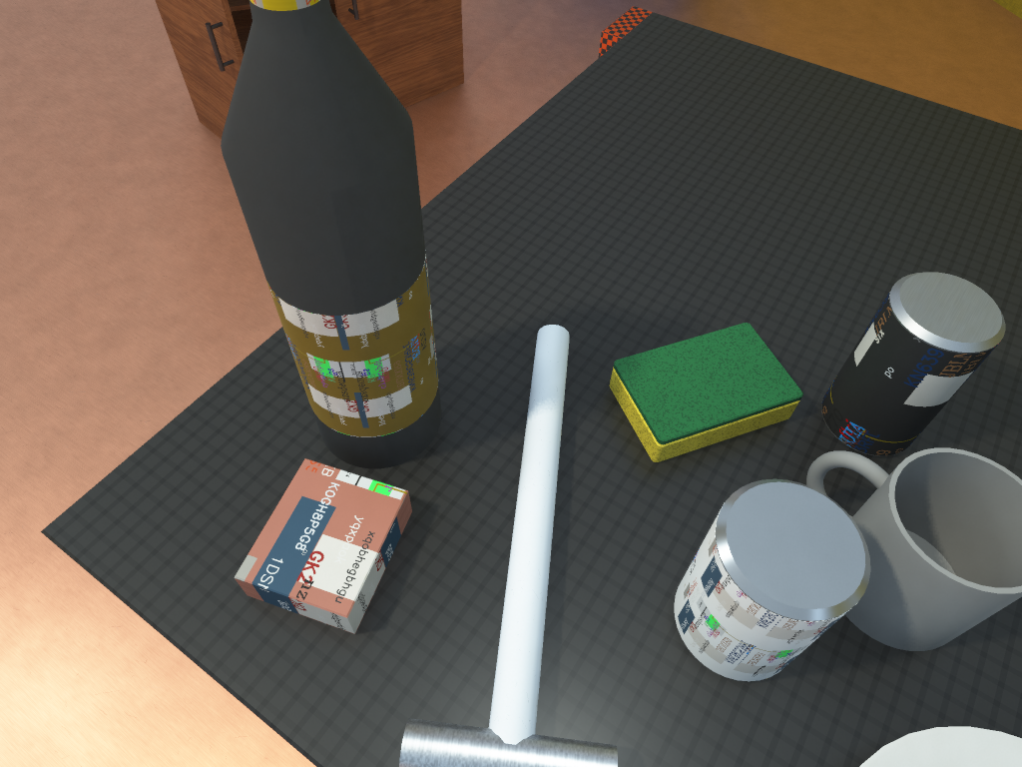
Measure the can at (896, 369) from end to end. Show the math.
Physical size ≈ 13.0 cm
Edges: (838, 438), (972, 283)
Apparent size = √((972 - 838)² + (438 - 283)²) = 205 px
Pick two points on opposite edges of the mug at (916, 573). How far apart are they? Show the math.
Physical size ≈ 11.7 cm
Edges: (913, 453), (919, 650)
Apparent size = √((919 - 913)² + (650 - 453)²) = 197 px
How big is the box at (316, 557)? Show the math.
Physical size ≈ 8.8 cm
Edges: (292, 610), (355, 475)
Apparent size = √((355 - 292)² + (610 - 475)²) = 149 px
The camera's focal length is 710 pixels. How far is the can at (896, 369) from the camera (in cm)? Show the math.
Depth = focal length × physical size / apparent size = 710 × 13.0 / 205 = 45.0 cm
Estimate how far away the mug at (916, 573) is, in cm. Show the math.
Depth = focal length × physical size / apparent size = 710 × 11.7 / 197 = 42.2 cm
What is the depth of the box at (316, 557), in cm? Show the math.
Depth = focal length × physical size / apparent size = 710 × 8.8 / 149 = 41.9 cm
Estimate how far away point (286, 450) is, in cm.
49.8
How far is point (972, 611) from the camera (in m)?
0.369
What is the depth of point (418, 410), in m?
0.462
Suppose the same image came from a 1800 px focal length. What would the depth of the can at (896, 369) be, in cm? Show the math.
Depth = focal length × physical size / apparent size = 1800 × 13.0 / 205 = 114.1 cm
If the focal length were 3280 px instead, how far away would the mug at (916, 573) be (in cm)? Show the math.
Depth = focal length × physical size / apparent size = 3280 × 11.7 / 197 = 194.8 cm
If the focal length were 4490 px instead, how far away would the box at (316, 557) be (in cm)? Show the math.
Depth = focal length × physical size / apparent size = 4490 × 8.8 / 149 = 265.2 cm
